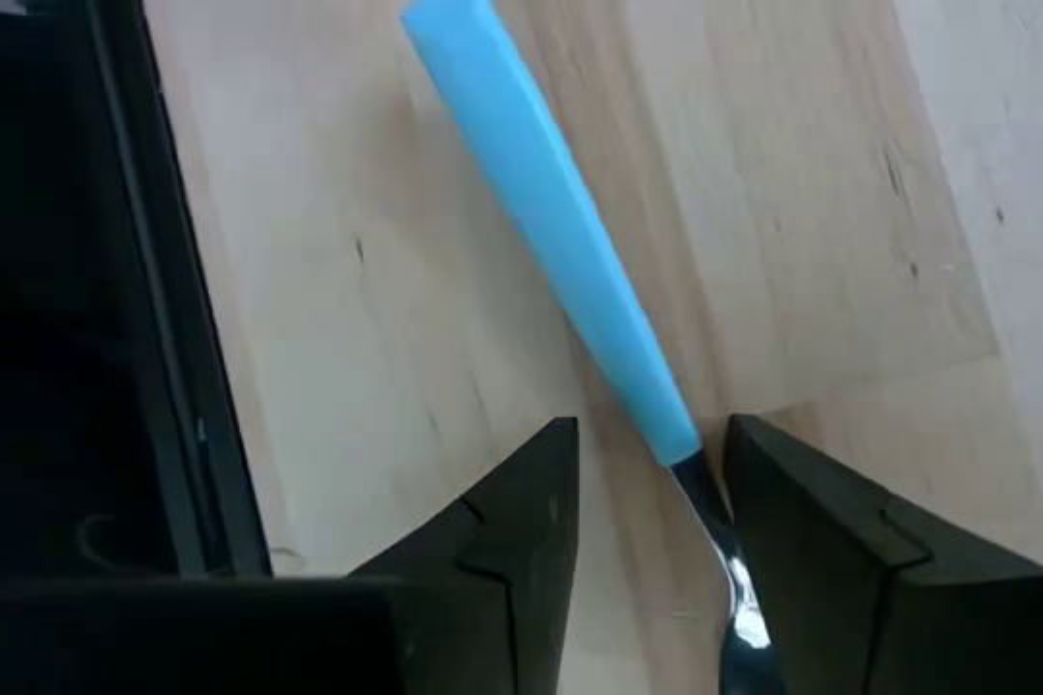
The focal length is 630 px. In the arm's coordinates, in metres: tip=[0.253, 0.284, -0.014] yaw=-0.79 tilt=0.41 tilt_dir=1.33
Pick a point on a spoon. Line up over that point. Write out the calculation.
Spoon: at (570, 271)
Spot straight below the gripper: (667, 448)
Error right in the picture ~ -0.014 m
Error up in the picture ~ 0.029 m
Picture right, in the arm's axes = (cos(yaw), sin(yaw)) = (cos(-0.79), sin(-0.79)) = (0.704, -0.710)
Picture up, in the arm's axes = (-sin(yaw), cos(yaw)) = (0.710, 0.704)
Move = error right * picture right + error up * picture up = -0.014 * (0.704, -0.710) + 0.029 * (0.710, 0.704) = (0.011, 0.030) m
Goal = tip + move = (0.253, 0.284) + (0.011, 0.030) = (0.264, 0.314) m
Length of the move = sqrt(0.011**2 + 0.030**2) = 0.032 m
Lined up to begin with (within 0.02 m)? 0.032 >= 0.02, so no
